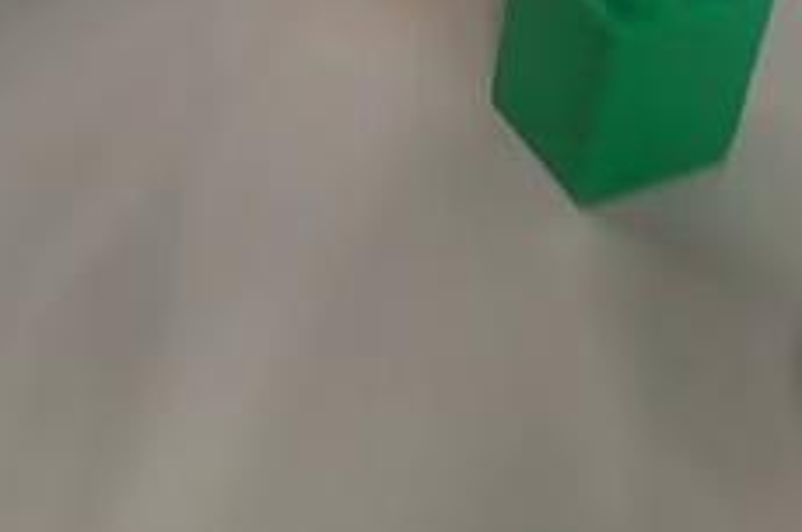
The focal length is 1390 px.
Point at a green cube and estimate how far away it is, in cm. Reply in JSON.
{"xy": [639, 15], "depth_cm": 21.7}
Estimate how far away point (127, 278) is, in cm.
22.2
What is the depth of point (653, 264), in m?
0.228
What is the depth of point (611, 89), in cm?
22.1
